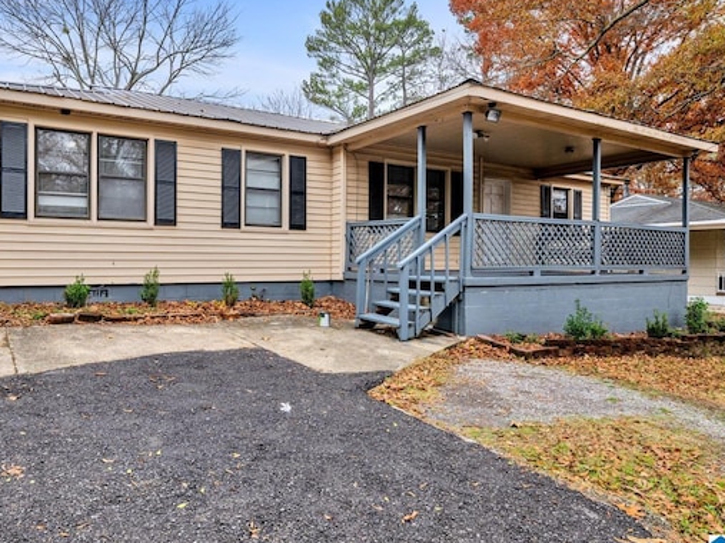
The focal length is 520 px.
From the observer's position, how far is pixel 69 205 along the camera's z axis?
7.18 m

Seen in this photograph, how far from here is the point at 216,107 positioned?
10.9m

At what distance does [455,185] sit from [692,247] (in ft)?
39.3

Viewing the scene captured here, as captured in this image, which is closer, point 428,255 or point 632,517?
point 632,517

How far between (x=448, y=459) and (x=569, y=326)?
4793 mm

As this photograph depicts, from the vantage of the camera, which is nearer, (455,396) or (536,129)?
(455,396)

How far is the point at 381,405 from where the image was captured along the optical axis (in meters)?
3.88

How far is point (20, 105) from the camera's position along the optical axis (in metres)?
6.62

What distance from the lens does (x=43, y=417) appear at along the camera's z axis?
3077mm

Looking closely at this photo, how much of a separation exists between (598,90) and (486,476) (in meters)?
15.1

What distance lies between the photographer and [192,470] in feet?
8.24

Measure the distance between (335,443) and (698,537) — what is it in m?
1.73

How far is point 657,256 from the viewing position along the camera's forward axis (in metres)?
9.18

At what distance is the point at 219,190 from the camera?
829 centimetres

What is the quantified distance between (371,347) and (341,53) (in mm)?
18159

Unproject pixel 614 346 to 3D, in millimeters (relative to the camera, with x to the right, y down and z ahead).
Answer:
(3335, 995, 7136)

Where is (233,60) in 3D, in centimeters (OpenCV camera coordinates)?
(-528, -864, 2074)

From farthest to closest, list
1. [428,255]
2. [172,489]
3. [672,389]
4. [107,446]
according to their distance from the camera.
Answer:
[428,255], [672,389], [107,446], [172,489]

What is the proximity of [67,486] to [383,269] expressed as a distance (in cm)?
600

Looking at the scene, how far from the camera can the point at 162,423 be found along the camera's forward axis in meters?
3.13

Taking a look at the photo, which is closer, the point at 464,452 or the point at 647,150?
the point at 464,452

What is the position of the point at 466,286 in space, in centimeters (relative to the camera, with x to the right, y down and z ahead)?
(131, 19, 667)

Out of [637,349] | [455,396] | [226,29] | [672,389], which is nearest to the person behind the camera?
[455,396]
